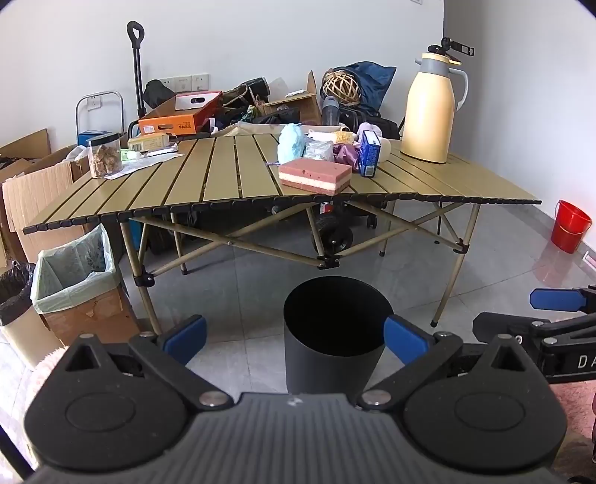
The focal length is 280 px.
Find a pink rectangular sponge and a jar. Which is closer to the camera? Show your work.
Pink rectangular sponge: at (305, 174), depth ≈ 41.9 cm
Jar: at (102, 148), depth ≈ 48.9 cm
Depths: 41.9 < 48.9
Closer: pink rectangular sponge
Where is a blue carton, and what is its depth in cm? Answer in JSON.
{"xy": [371, 145], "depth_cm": 45.2}
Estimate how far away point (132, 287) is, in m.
0.935
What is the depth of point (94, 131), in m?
1.063
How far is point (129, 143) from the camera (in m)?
0.657
